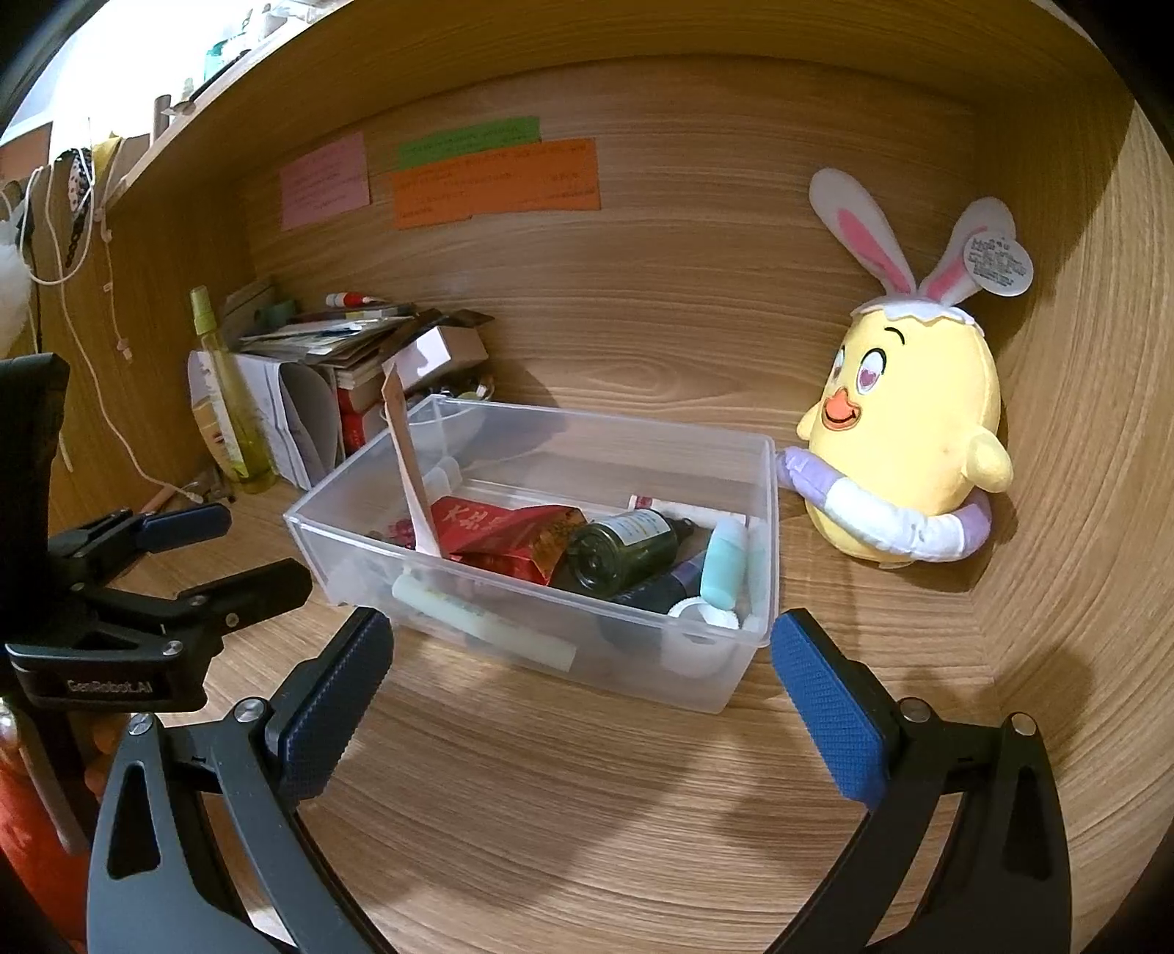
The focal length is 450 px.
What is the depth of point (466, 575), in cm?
19.1
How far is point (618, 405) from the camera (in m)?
0.42
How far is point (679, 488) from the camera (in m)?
0.32
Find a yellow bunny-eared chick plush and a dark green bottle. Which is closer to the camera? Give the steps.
Yellow bunny-eared chick plush: pixel (907, 412), depth ≈ 20.1 cm
Dark green bottle: pixel (613, 555), depth ≈ 23.3 cm
Depths: 20.1 < 23.3
Closer to the camera: yellow bunny-eared chick plush
